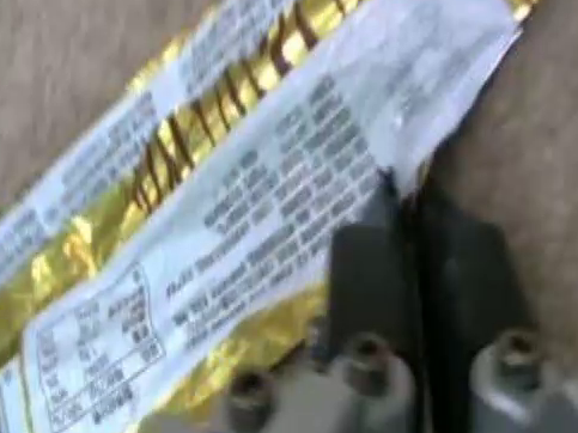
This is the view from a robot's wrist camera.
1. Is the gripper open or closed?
The gripper is closed, or very nearly so.
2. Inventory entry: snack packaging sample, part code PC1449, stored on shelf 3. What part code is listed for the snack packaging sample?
PC1449
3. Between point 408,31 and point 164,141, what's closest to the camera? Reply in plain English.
Of the two, point 408,31 and point 164,141, the one nearest the camera is point 408,31.
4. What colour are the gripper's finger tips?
The gripper's finger tips are black.
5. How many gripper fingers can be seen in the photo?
Two gripper fingers can be seen.
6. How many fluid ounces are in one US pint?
16 fluid ounces
